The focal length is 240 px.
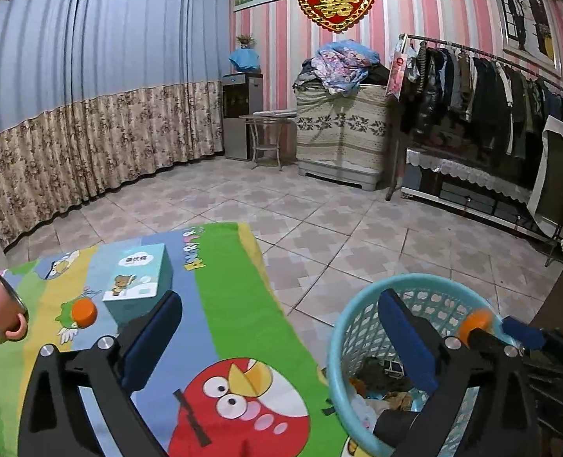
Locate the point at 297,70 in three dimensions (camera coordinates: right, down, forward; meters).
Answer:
(0.172, -1.671, 2.173)

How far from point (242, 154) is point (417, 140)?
189.1cm

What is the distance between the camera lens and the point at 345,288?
0.964 meters

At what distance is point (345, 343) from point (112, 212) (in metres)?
1.976

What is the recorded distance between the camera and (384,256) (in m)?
1.147

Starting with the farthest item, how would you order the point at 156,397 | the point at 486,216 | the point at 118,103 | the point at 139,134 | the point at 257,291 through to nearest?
the point at 139,134 → the point at 118,103 → the point at 486,216 → the point at 257,291 → the point at 156,397

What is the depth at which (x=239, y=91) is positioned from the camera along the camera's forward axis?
7.733 ft

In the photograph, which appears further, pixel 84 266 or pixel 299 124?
pixel 299 124

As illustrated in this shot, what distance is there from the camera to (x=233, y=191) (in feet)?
6.152

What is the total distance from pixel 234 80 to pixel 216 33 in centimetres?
77.6

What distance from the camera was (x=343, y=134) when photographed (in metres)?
1.779

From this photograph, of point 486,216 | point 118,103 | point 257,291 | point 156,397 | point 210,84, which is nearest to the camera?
point 156,397

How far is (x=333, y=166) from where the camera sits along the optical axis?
1.945 metres

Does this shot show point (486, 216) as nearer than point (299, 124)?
Yes

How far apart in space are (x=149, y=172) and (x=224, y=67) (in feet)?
5.146

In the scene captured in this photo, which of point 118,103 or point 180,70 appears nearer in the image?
point 118,103

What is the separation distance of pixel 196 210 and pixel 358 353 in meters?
1.485

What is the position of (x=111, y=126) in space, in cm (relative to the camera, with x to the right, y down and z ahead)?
(-159.5, -95.5, 171.7)

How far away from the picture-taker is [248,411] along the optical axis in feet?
0.542

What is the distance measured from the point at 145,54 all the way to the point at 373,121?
2238mm

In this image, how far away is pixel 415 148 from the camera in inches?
64.44

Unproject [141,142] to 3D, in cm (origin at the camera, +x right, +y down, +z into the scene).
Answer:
(-141.9, -87.2, 205.3)

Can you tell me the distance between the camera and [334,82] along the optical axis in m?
1.534
